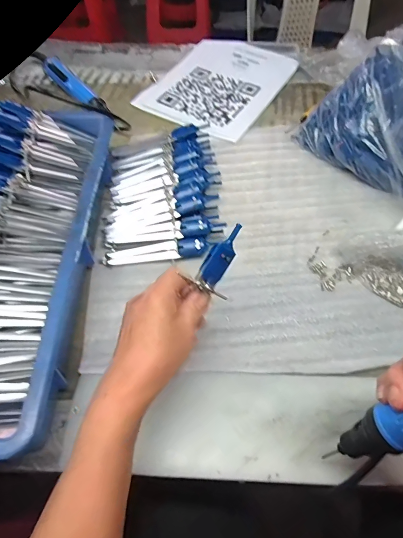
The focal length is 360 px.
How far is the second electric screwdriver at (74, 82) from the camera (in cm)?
63.5
